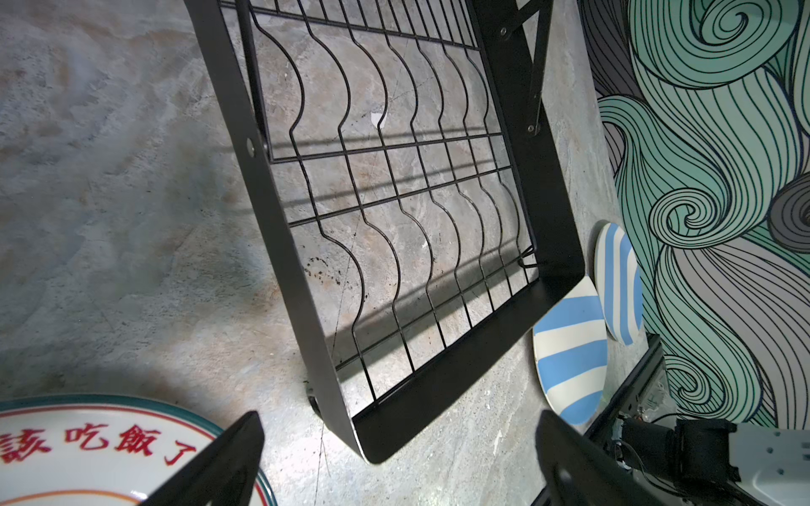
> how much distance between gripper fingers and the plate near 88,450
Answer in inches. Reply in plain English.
My estimate: 5.6 inches.
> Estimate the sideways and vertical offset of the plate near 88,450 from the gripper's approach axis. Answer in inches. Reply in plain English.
Go 5.4 inches to the left and 1.5 inches down.
